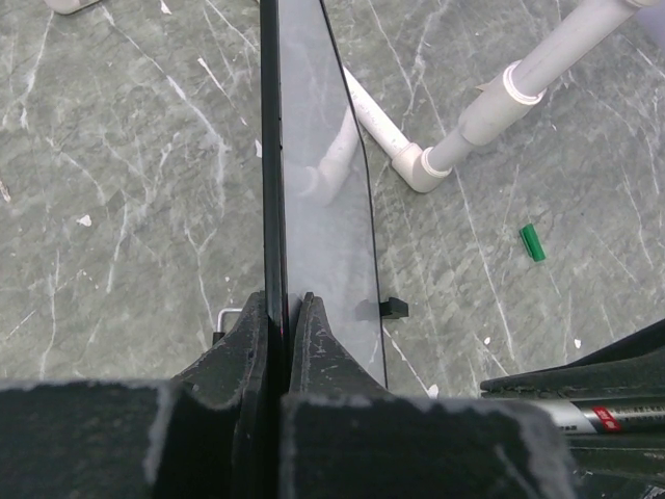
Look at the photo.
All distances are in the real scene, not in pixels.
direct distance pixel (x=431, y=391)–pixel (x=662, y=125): 498 millimetres
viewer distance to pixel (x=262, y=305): 124 millimetres
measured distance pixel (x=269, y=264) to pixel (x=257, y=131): 362 millimetres
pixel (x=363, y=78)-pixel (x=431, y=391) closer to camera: pixel (x=431, y=391)
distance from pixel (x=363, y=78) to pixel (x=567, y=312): 341 millimetres
